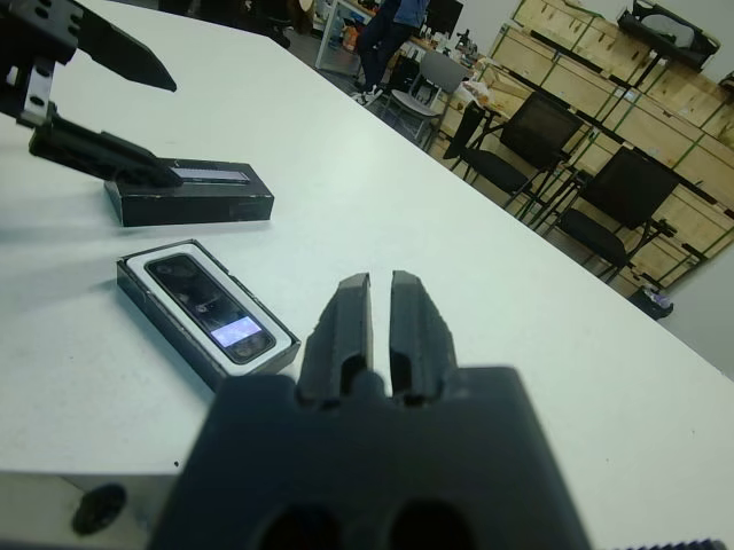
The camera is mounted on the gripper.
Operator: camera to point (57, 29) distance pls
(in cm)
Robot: The depth is 16.6 cm.
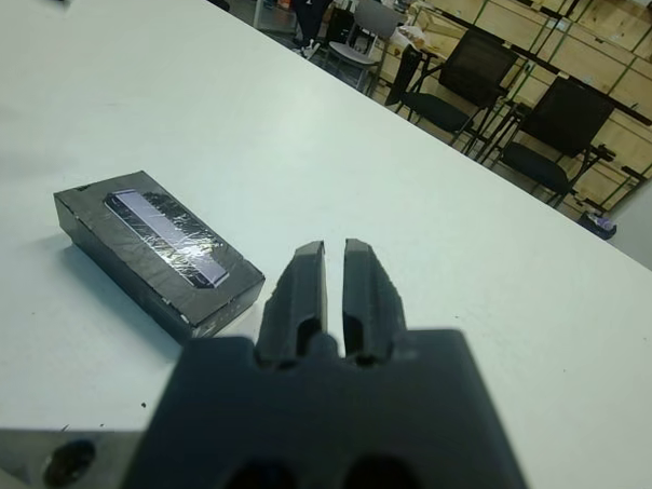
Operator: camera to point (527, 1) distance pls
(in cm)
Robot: The depth is 229.1 cm.
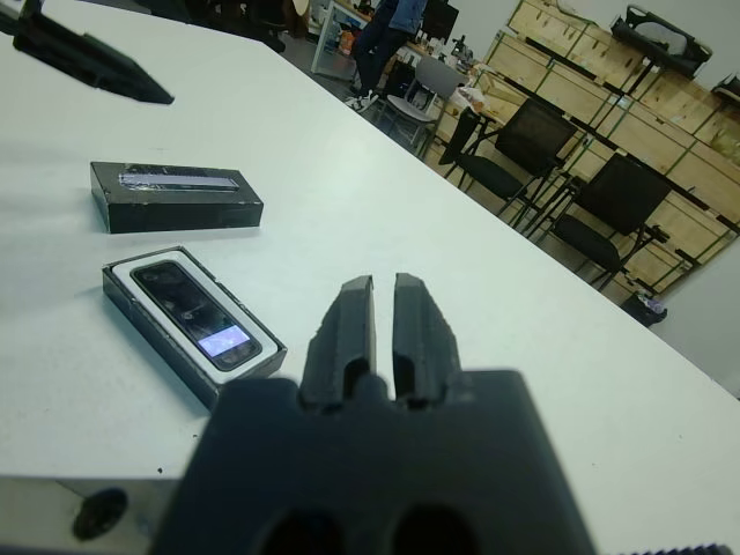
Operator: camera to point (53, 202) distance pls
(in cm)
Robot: The depth is 23.6 cm.
